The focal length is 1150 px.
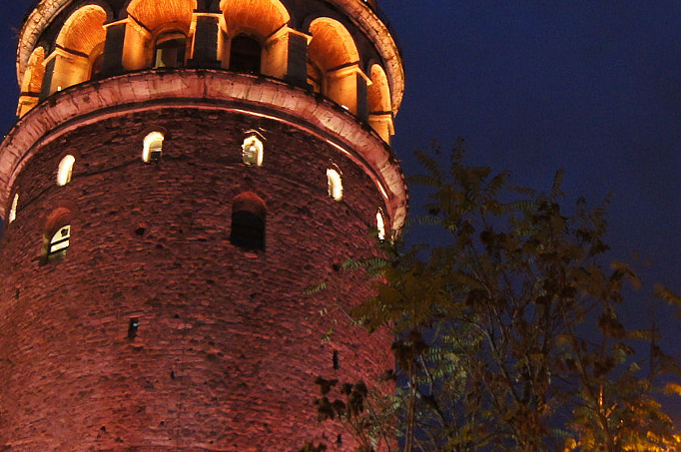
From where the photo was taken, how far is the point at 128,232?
22826 millimetres

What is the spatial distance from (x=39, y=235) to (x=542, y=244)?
13978 mm

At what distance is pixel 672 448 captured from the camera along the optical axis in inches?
510

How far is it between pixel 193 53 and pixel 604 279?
14.7 meters

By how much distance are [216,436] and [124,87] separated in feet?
26.9

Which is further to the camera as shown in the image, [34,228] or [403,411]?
[34,228]

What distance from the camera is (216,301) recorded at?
21.9m

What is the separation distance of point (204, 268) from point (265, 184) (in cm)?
262

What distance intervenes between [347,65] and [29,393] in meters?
10.7

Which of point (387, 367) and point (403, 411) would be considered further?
point (387, 367)

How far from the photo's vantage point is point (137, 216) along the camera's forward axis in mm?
23020

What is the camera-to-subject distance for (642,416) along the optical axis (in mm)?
12391

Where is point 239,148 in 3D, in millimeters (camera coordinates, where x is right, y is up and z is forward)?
(-2094, 1632, 24196)

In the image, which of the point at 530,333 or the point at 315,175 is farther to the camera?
the point at 315,175

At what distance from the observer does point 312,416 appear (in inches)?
852

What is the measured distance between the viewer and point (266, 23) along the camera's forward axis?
27.0 meters

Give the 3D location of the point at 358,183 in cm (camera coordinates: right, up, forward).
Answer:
(43, 98, 2614)

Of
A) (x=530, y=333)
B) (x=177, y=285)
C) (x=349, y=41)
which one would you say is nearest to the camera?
(x=530, y=333)

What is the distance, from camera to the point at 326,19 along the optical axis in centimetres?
2733

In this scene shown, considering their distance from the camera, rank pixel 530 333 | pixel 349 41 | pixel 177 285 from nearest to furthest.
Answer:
pixel 530 333
pixel 177 285
pixel 349 41

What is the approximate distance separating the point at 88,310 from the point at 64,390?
62.1 inches

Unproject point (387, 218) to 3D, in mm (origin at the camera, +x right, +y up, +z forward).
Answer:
(1148, 196, 27627)

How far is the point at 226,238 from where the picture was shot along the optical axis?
2273 cm
